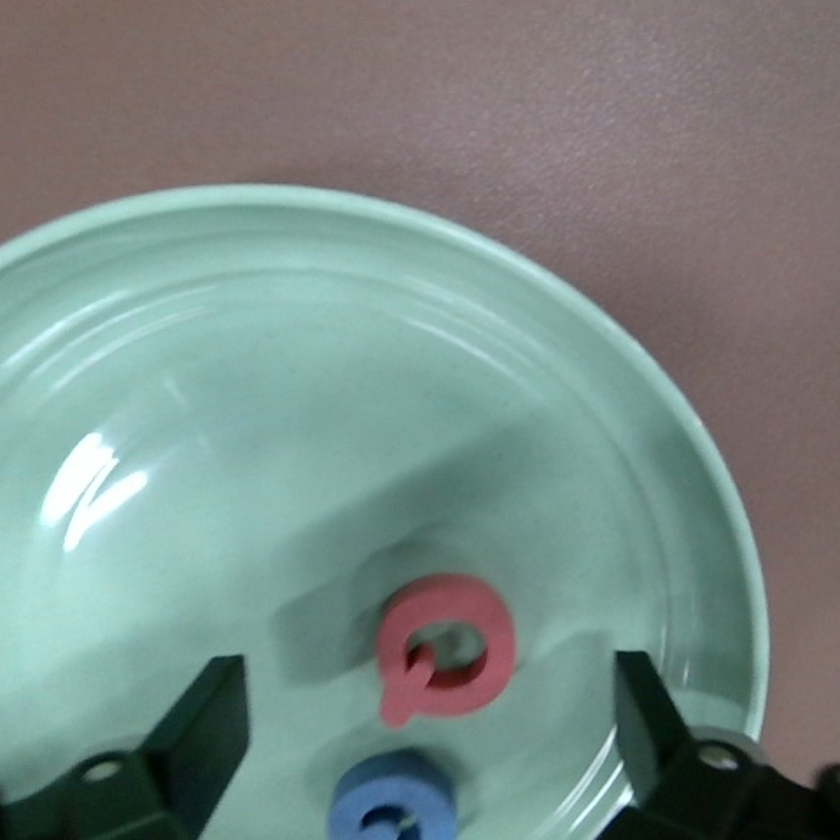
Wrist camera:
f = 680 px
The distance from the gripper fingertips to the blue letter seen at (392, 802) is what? 0.034 m
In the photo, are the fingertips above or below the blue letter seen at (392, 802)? above
